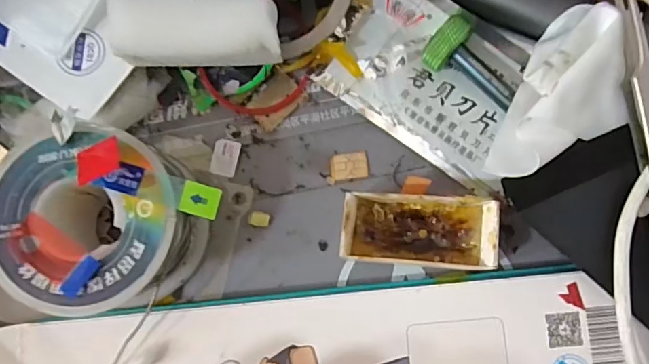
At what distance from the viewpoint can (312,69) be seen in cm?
17.6

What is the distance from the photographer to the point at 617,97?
0.139 metres

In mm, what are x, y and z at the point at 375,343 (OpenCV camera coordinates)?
(16, 51, 150)

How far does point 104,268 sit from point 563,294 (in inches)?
5.34

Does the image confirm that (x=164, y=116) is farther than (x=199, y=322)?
Yes

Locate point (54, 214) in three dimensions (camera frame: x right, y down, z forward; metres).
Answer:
(-0.077, 0.010, 0.148)

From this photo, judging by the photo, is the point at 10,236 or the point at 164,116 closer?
the point at 10,236

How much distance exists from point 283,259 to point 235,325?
0.087 ft

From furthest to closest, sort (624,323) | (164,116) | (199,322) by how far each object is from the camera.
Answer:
(164,116) > (199,322) > (624,323)

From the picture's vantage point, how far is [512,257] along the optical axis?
0.158 m

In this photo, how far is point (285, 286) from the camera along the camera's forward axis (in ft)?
0.545

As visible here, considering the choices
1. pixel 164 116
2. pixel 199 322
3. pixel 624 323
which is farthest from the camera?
pixel 164 116

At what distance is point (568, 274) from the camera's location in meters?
0.144

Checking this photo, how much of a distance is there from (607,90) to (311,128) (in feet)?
0.312

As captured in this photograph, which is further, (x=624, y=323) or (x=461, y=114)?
(x=461, y=114)

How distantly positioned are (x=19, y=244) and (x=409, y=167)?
118 millimetres

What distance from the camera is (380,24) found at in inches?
6.75

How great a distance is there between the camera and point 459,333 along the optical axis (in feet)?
0.485

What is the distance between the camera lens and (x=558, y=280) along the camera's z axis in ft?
0.474

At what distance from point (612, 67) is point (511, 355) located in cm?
9.1

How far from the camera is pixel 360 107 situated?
17.1cm

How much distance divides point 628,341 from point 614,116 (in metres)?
0.066

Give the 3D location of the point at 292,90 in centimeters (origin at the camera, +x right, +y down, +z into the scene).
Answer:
(-1.1, -3.2, 17.7)
